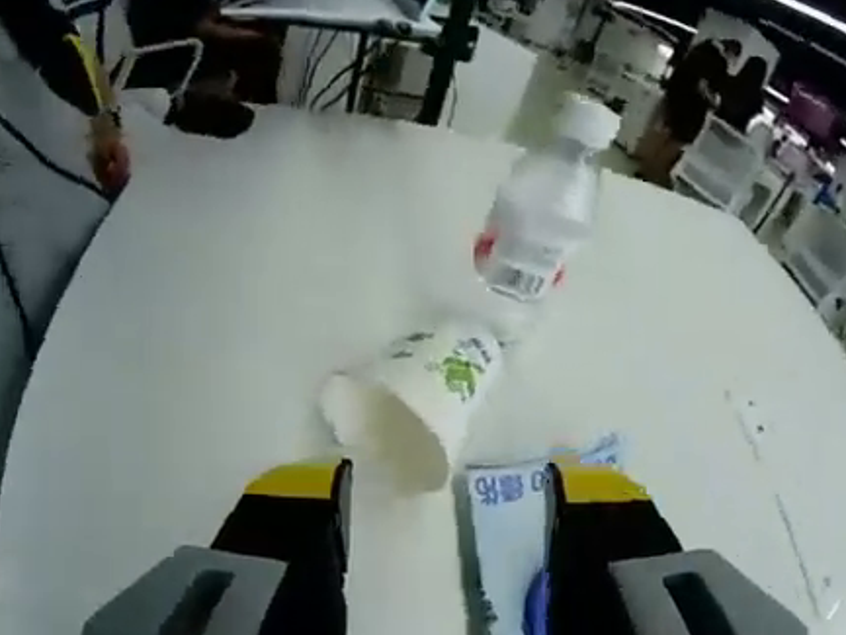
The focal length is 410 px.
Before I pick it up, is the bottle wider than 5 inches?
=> No
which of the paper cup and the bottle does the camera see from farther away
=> The bottle
